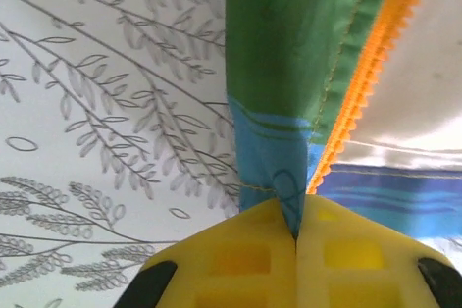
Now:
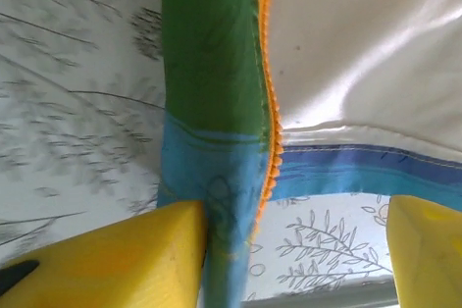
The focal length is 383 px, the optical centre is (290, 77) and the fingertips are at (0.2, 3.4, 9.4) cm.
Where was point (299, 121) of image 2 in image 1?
[456, 140]
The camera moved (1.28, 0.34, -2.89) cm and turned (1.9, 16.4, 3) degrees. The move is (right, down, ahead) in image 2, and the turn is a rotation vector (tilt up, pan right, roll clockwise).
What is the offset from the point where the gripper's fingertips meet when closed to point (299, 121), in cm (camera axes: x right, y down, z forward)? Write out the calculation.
Match in image 1: (456, 140)
Lens distortion: small
Corrected for the turn = (456, 140) rotated by (-1.9, -16.4, -3) degrees = (341, 142)
Shift in x = 341 - 299 = 42 px
Pixels from centre = 341 - 290 = 51 px
Depth = (focal length × move right - pixels from centre × move ahead) / shift = (383 × 1.28 - 51 × (-2.89)) / 42 = (490.24 - (-147.39)) / 42 = 637.63 / 42 = 15.2 cm
Right of the camera = (x - centre x) × depth / focal length = (299 - 290) × 15.2 / 383 = 0.4 cm
Down from the camera = (y - centre y) × depth / focal length = (121 - 77) × 15.2 / 383 = 1.7 cm
Offset = (right, down, depth) - fingertips = (0.4, 1.7, 15.2) - (0.2, 3.4, 9.4) = (0.2, -1.7, 5.8) cm
Would closing now pinch that exact spot? no
